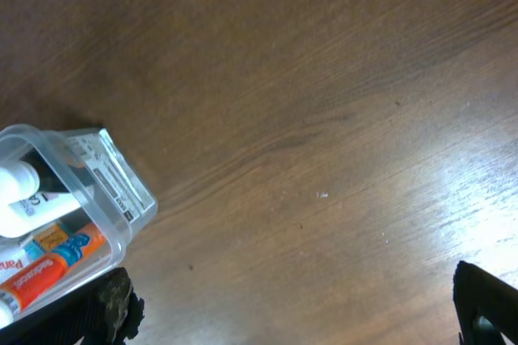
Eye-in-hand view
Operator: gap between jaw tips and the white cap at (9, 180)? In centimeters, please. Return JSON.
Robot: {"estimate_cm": 23.6}
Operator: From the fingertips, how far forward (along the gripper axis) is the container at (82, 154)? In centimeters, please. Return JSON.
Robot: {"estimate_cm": 17.4}
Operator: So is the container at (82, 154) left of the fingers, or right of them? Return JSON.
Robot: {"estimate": "left"}
